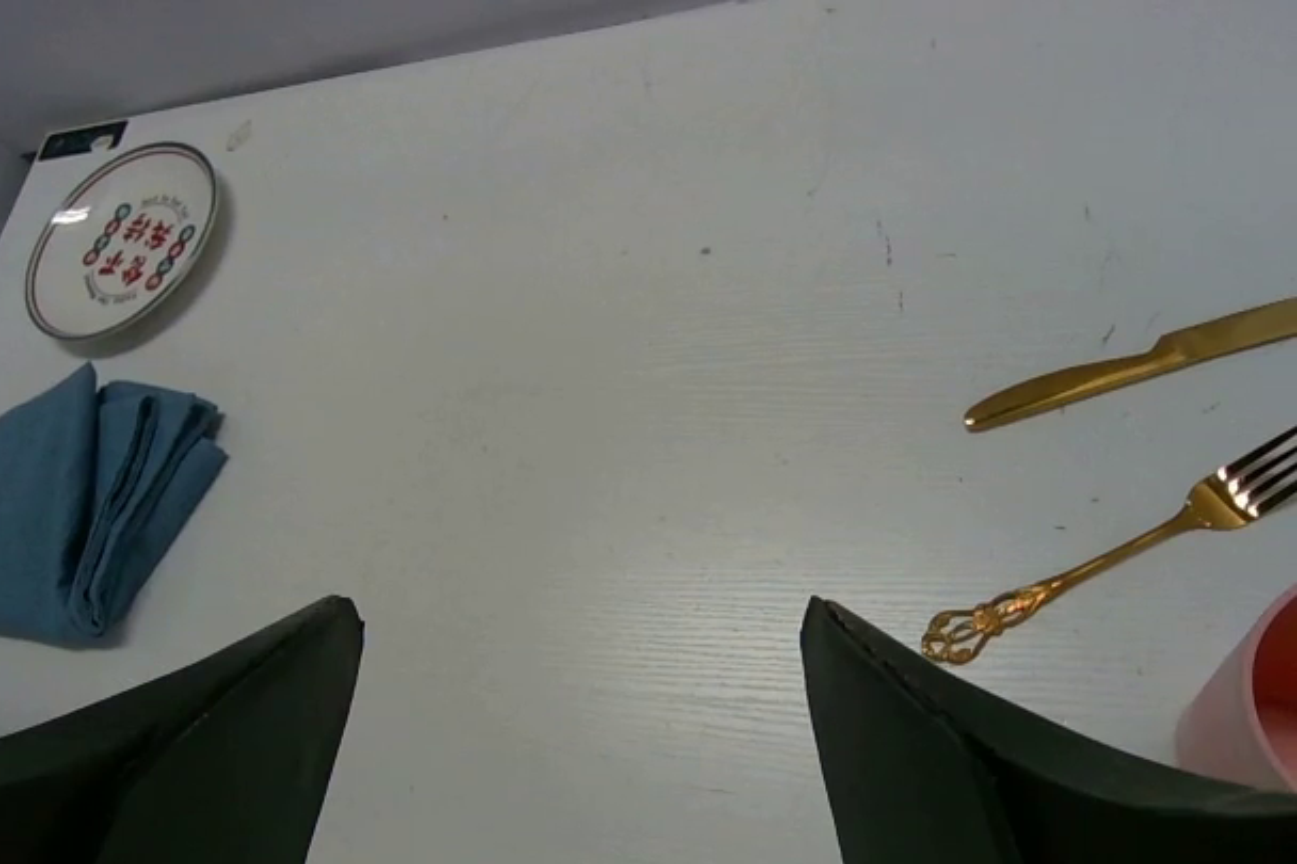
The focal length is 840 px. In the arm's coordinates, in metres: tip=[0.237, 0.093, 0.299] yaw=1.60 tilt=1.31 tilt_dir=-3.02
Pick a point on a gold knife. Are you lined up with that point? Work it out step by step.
Gold knife: at (1261, 325)
Where the gripper would land if lowered vertically: (795, 785)
Offset right in the image ~ 0.243 m
Offset up in the image ~ 0.210 m
Image right, in the arm's axes = (cos(yaw), sin(yaw)) = (cos(1.60), sin(1.60)) = (-0.029, 1.000)
Image up, in the arm's axes = (-sin(yaw), cos(yaw)) = (-1.000, -0.029)
Move = offset right * image right + offset up * image up = 0.243 * (-0.029, 1.000) + 0.210 * (-1.000, -0.029) = (-0.217, 0.237) m
New position = tip + move = (0.237, 0.093) + (-0.217, 0.237) = (0.020, 0.330) m
Length of the move = sqrt((-0.217)**2 + 0.237**2) = 0.321 m
Lined up (within 0.02 m)? 0.321 >= 0.02, so no
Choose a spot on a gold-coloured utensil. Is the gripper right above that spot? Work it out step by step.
Gold-coloured utensil: at (1246, 489)
Where the gripper would land if lowered vertically: (795, 785)
Offset right in the image ~ 0.217 m
Offset up in the image ~ 0.125 m
Image right, in the arm's axes = (cos(yaw), sin(yaw)) = (cos(1.60), sin(1.60)) = (-0.029, 1.000)
Image up, in the arm's axes = (-sin(yaw), cos(yaw)) = (-1.000, -0.029)
Move = offset right * image right + offset up * image up = 0.217 * (-0.029, 1.000) + 0.125 * (-1.000, -0.029) = (-0.131, 0.213) m
New position = tip + move = (0.237, 0.093) + (-0.131, 0.213) = (0.106, 0.306) m
Length of the move = sqrt((-0.131)**2 + 0.213**2) = 0.250 m
Lined up (within 0.02 m)? 0.250 >= 0.02, so no
